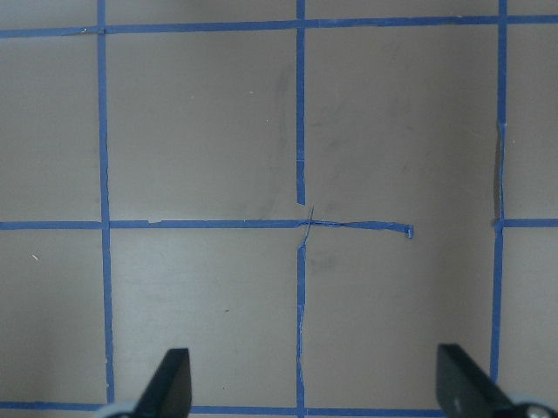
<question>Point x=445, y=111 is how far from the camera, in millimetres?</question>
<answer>about 479 millimetres</answer>
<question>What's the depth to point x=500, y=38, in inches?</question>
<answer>about 18.5 inches</answer>
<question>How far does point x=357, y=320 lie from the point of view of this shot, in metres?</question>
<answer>about 0.501 metres</answer>
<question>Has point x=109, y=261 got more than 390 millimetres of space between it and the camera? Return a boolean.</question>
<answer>true</answer>
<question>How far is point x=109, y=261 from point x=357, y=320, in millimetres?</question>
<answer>about 320 millimetres</answer>
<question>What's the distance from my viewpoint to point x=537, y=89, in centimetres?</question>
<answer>about 47.3 centimetres</answer>
